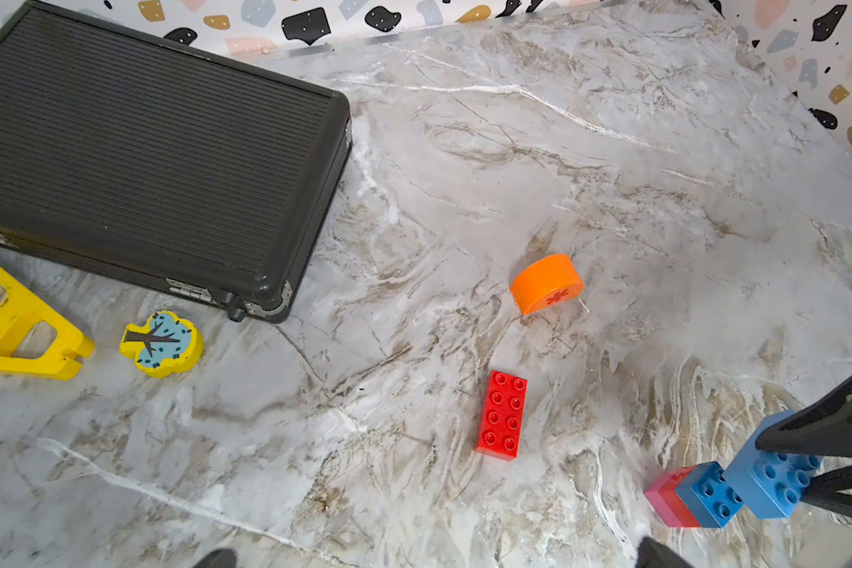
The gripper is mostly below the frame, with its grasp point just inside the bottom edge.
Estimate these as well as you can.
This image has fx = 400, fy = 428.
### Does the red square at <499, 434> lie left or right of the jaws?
Right, I think.

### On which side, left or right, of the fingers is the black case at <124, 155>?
Left.

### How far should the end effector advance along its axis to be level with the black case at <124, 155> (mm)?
It's 287 mm.

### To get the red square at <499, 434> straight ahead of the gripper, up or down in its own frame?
In the tool frame, pointing straight at the red square at <499, 434> requires the gripper to move down.

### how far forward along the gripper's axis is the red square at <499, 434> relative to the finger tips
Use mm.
About 194 mm along the axis.

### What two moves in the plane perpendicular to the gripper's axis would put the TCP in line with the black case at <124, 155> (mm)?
Go 251 mm to the left and 64 mm up.

